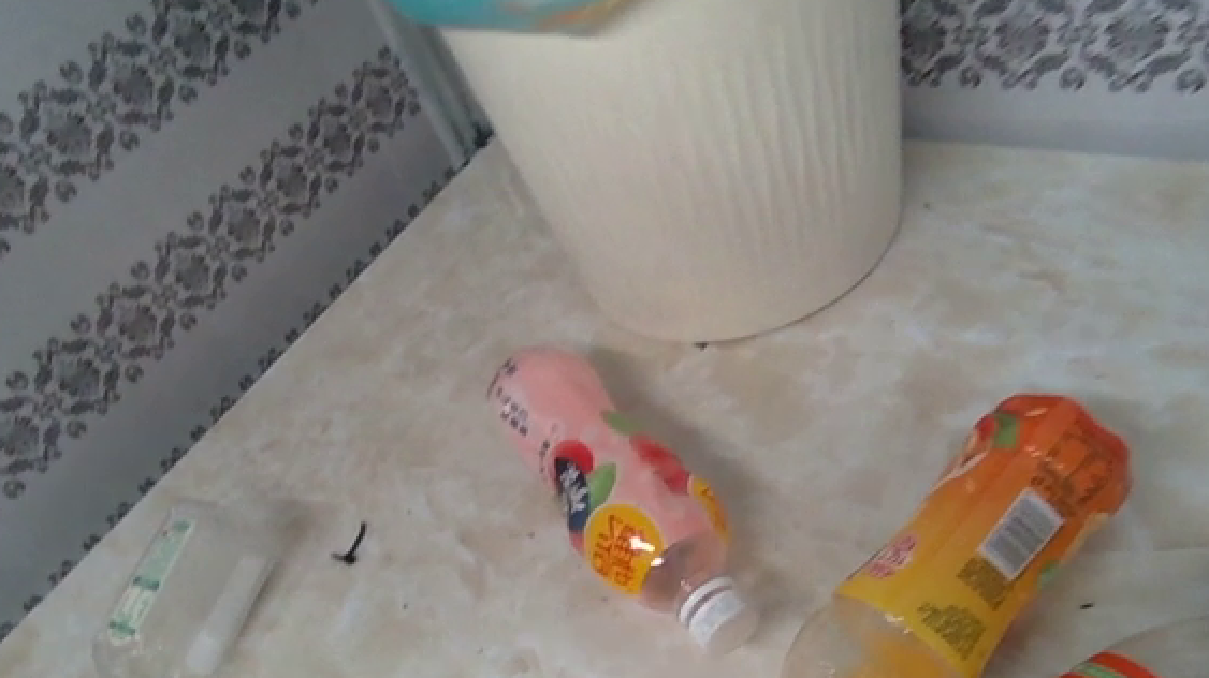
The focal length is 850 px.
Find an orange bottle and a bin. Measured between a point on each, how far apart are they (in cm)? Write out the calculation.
Orange bottle: pixel (952, 586), depth ≈ 31.8 cm
Bin: pixel (694, 136), depth ≈ 40.4 cm
Difference in the image plane ≈ 21.7 cm
Depth difference = 40.4 − 31.8 = 8.6 cm
Distance = √(difference in the image plane² + depth difference²) = √(21.7² + 8.6²) = 23.3 cm
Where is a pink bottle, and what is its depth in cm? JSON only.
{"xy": [608, 500], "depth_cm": 39.4}
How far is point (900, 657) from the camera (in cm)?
31.1
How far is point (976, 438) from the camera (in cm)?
35.9
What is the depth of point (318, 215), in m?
0.764
